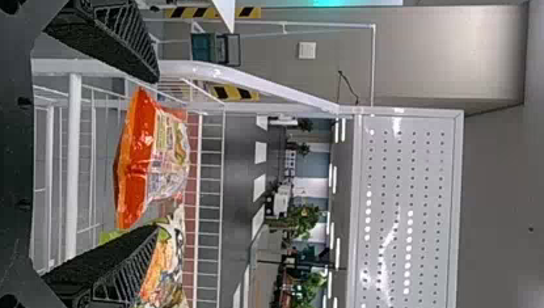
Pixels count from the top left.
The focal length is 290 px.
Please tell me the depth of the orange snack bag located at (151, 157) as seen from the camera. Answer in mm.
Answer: 332
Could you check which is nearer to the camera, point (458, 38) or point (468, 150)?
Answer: point (458, 38)
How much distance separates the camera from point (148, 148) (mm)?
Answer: 328
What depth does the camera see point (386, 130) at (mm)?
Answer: 514
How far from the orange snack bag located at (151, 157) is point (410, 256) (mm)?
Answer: 472
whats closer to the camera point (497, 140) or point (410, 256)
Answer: point (410, 256)
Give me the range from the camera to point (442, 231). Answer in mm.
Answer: 511
